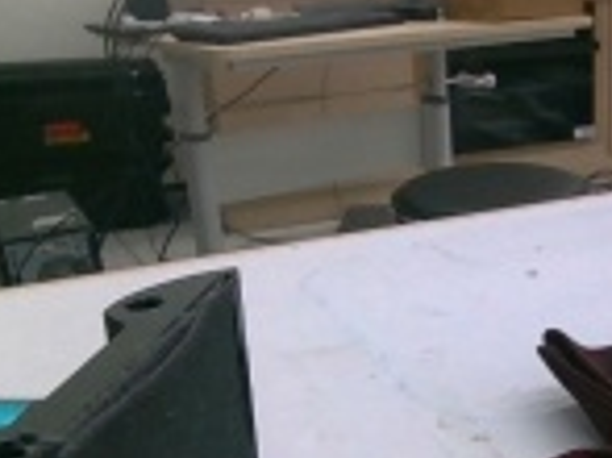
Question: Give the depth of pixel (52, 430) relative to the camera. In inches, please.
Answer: Close to 2.7 inches.

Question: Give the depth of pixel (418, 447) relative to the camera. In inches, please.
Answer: Close to 10.2 inches.

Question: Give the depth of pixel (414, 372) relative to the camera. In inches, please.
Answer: Close to 12.1 inches.

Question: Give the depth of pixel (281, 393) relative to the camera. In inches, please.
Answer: Close to 12.0 inches.

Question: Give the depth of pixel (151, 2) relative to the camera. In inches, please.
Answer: Close to 71.8 inches.

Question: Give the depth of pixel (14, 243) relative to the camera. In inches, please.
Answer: Close to 65.3 inches.

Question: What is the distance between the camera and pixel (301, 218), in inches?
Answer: The camera is 95.0 inches from pixel (301, 218).

